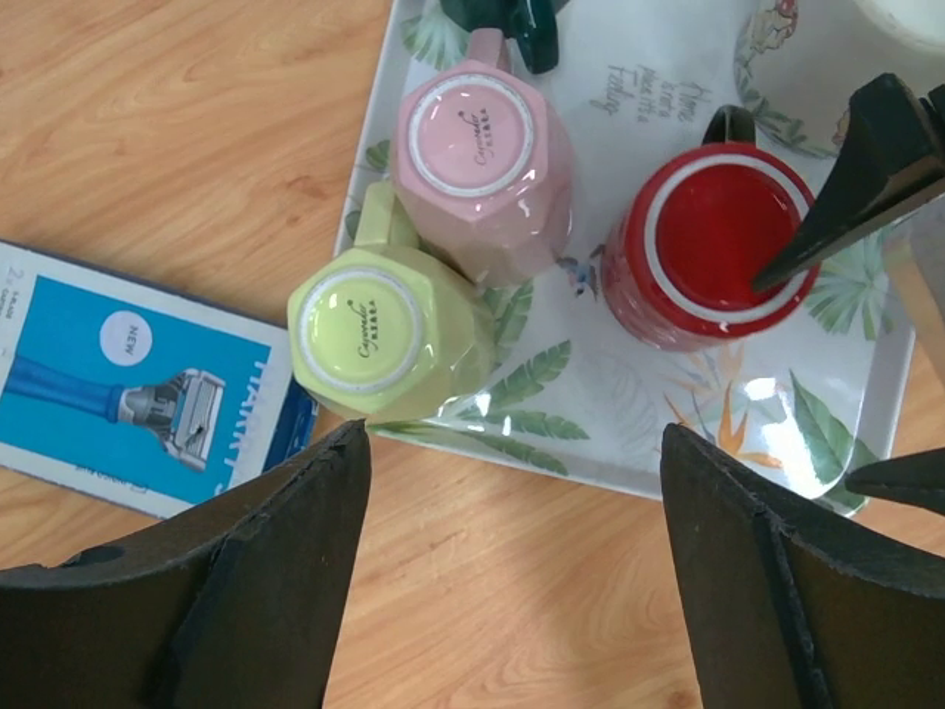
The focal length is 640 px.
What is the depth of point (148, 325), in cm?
33.1
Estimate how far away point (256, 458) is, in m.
0.32
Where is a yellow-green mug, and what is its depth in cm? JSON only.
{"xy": [389, 318], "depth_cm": 24.2}
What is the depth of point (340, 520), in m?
0.12
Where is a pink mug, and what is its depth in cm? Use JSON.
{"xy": [479, 146], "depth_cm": 24.2}
